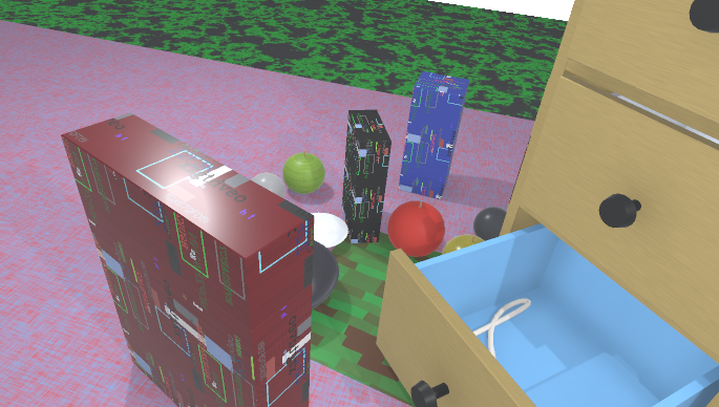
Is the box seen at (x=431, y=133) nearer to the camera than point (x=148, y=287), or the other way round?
point (x=148, y=287)

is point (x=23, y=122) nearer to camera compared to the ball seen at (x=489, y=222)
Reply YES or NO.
NO

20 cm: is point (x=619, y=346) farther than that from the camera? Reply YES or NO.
YES

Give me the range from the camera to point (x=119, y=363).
around 50.5 cm

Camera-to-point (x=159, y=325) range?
around 39.9 cm

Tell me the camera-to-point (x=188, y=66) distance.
around 118.5 cm

